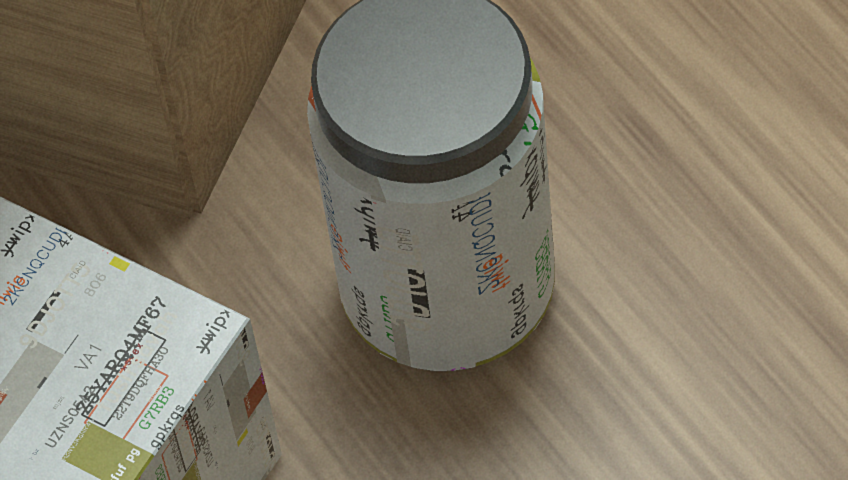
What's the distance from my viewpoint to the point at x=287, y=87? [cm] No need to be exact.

117 cm

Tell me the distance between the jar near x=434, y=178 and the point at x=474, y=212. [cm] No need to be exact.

2 cm

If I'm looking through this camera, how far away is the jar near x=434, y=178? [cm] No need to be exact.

100 cm

